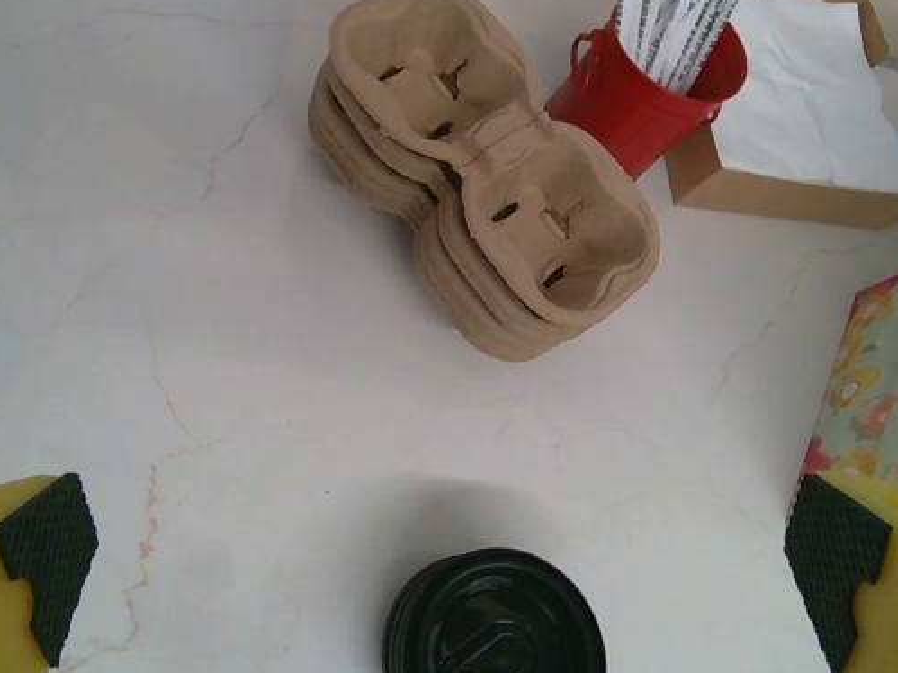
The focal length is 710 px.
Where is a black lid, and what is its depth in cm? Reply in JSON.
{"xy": [488, 614], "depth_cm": 34.1}
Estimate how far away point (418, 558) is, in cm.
38.8
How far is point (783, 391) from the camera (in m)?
0.50
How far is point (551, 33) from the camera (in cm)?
58.1
